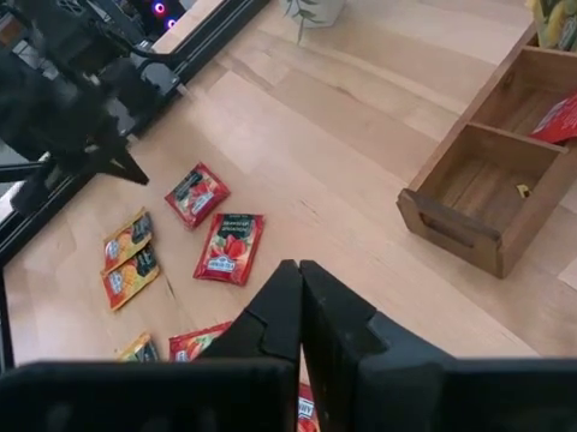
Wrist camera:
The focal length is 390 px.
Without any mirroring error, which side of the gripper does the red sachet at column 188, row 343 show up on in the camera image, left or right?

left

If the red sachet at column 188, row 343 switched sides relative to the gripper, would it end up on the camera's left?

no

